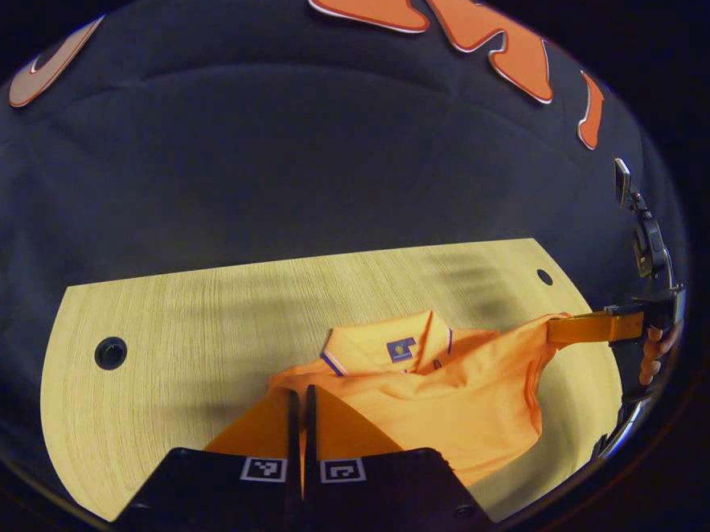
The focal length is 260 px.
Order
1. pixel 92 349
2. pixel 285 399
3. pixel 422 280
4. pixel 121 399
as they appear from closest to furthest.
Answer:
pixel 285 399, pixel 121 399, pixel 92 349, pixel 422 280

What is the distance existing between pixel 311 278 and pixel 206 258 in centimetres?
16.7

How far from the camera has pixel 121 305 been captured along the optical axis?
10.42 inches

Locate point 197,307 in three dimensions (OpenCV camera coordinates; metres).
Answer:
(-0.216, 0.065, 0.303)

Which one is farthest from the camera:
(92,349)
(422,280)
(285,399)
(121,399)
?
(422,280)

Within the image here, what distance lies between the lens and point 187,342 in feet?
0.85

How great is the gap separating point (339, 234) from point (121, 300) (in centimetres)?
36.8

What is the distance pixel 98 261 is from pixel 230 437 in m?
0.41

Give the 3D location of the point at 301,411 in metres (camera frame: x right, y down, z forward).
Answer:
(-0.022, 0.079, 0.103)

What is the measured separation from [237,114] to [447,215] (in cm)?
35.7

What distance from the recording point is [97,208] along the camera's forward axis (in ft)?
0.65

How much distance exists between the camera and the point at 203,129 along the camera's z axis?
19.4 cm

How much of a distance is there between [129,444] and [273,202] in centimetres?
38.3

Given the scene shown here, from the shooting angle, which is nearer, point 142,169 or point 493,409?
point 142,169

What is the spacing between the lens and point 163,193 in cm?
23.2

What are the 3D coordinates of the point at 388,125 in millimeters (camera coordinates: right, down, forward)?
(47, -181, 255)

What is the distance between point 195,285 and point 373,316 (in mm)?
269

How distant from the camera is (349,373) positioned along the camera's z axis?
27.6 cm

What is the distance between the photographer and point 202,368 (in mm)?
239

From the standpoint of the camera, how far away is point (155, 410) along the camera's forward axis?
17.6 centimetres

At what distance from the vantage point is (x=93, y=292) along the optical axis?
26.0 centimetres

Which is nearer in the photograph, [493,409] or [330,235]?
[493,409]

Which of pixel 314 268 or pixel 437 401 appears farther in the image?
pixel 314 268
